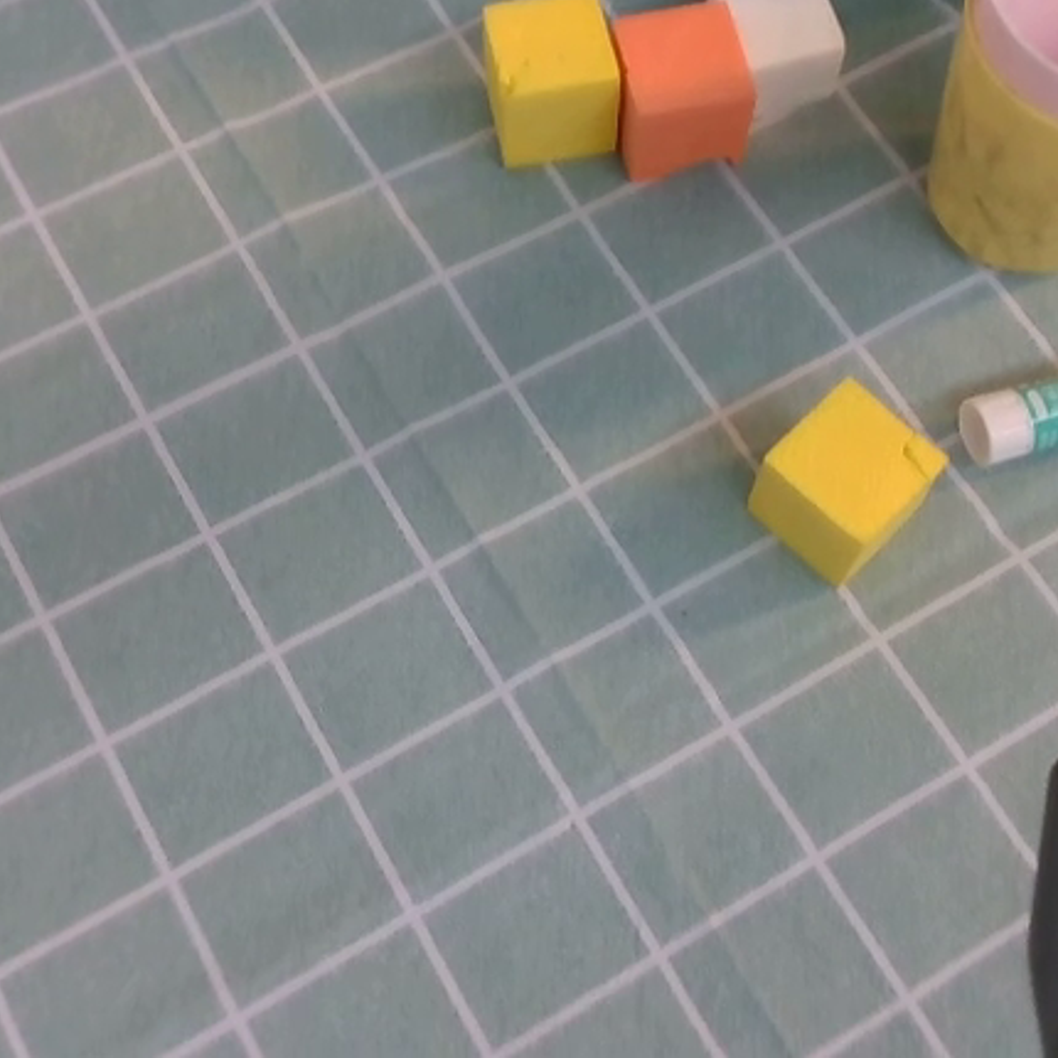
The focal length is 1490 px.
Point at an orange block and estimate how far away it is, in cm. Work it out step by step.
Position in the image: (680, 55)
Edges: (669, 7), (695, 163)
Apparent size = sqrt((695 - 669)**2 + (163 - 7)**2) = 158 px
Actual size ~ 4.5 cm
Depth = focal length * actual size / apparent size = 1490 * 4.5 / 158 = 42.4 cm
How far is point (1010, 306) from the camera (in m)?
0.449
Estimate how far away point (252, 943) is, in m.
0.372
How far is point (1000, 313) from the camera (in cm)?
44.8
